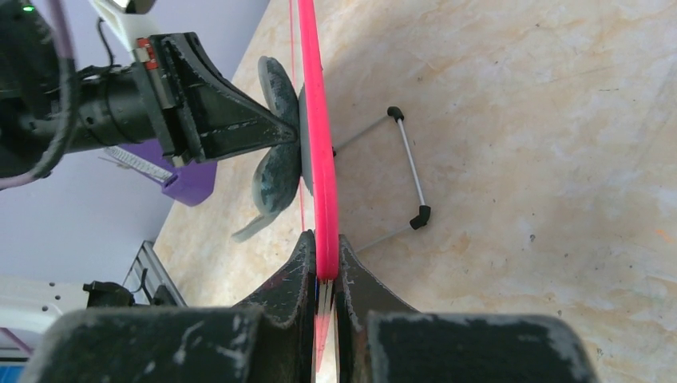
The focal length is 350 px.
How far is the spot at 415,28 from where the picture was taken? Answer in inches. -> 17.2
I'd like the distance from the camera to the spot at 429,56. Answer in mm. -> 404
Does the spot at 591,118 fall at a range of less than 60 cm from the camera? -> Yes.
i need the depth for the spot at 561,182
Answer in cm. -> 26.5
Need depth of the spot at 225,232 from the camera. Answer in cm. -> 58.7
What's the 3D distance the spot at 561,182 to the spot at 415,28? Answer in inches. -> 10.8
